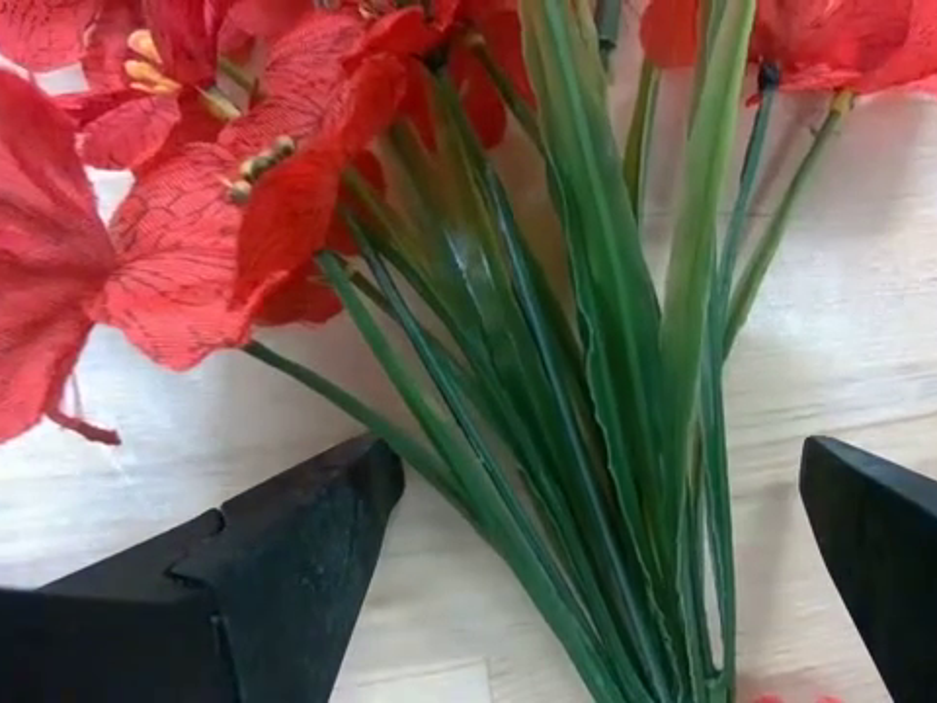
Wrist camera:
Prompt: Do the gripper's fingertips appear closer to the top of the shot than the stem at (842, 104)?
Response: No.

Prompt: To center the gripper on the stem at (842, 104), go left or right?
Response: Right.

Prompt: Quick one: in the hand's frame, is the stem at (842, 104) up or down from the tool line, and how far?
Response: Up by 5.9 cm.

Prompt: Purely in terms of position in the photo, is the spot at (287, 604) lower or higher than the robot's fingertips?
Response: Lower.

